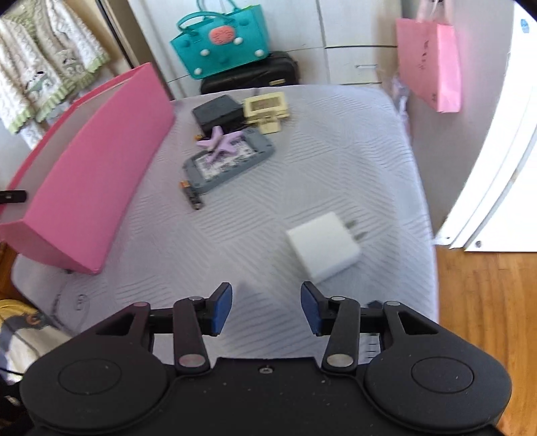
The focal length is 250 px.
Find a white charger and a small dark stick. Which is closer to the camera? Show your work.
White charger: pixel (324, 246), depth ≈ 17.1 cm
Small dark stick: pixel (193, 198), depth ≈ 24.4 cm
Comparison: 17.1 < 24.4
Answer: white charger
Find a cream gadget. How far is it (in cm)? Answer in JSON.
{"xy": [266, 111], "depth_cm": 27.7}
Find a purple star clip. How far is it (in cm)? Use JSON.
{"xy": [221, 143], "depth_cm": 26.6}
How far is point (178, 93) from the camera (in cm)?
100.0
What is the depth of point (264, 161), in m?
0.261
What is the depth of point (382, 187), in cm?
21.2
